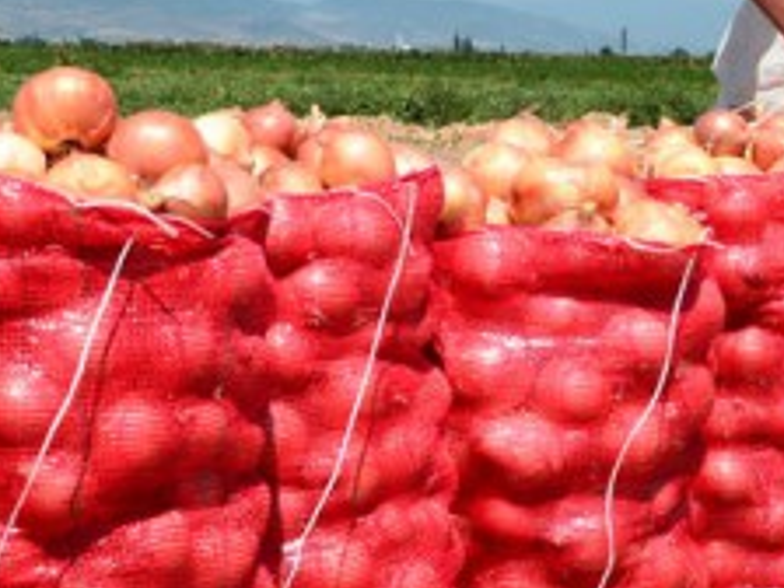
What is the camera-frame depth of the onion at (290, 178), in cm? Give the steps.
Edge pixels: (256, 176), (317, 176)
Physical size across the line of sight ≈ 9.7 cm
Apparent size = 317 − 256 = 61 px
Focal length ≈ 1830 px
Depth = focal length × physical size / apparent size = 1830 × 9.7 / 61 = 291.0 cm
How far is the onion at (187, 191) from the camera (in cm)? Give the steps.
Edge pixels: (144, 195), (229, 195)
Physical size across the line of sight ≈ 11.3 cm
Apparent size = 229 − 144 = 85 px
Depth = focal length × physical size / apparent size = 1830 × 11.3 / 85 = 243.3 cm
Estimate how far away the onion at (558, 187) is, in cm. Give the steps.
Edge pixels: (510, 190), (620, 190)
Physical size across the line of sight ≈ 19.1 cm
Apparent size = 620 − 510 = 110 px
Depth = focal length × physical size / apparent size = 1830 × 19.1 / 110 = 317.8 cm
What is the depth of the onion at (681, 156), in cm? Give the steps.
Edge pixels: (645, 161), (715, 161)
Physical size across the line of sight ≈ 13.9 cm
Apparent size = 715 − 645 = 70 px
Depth = focal length × physical size / apparent size = 1830 × 13.9 / 70 = 363.4 cm
